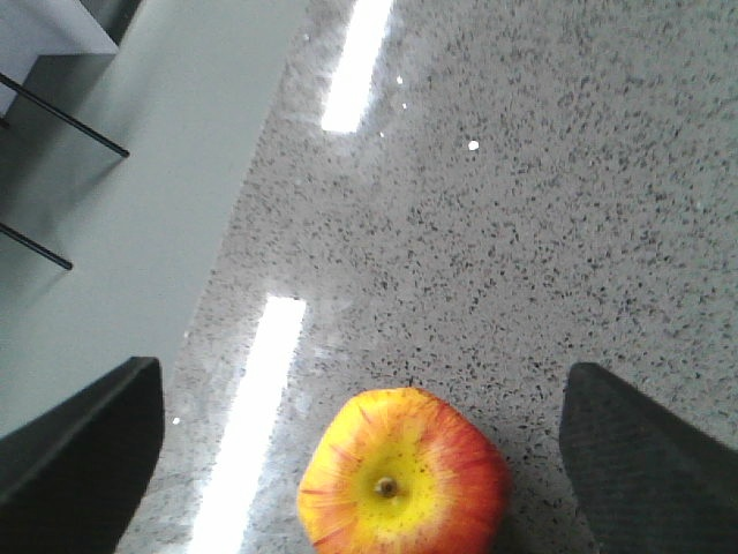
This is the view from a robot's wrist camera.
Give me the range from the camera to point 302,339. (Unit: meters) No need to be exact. 0.27 meters
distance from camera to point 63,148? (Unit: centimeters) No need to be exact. 168 centimeters
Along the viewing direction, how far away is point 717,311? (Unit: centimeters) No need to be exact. 23 centimeters
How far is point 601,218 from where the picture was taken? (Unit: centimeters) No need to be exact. 26 centimeters
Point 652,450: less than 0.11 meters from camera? yes
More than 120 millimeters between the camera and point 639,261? yes
